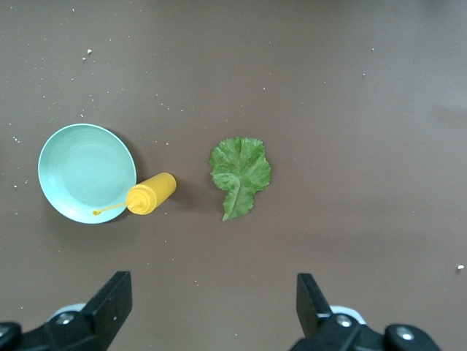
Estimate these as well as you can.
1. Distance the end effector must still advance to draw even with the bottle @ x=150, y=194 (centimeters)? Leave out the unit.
27.0
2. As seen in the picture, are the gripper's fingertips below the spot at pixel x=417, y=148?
yes
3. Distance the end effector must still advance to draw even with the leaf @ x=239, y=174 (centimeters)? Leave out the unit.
39.2
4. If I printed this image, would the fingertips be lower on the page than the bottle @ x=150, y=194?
yes
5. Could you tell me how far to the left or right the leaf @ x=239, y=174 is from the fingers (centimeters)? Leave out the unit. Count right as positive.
2.3
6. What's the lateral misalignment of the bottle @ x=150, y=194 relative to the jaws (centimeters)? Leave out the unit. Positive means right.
-11.6
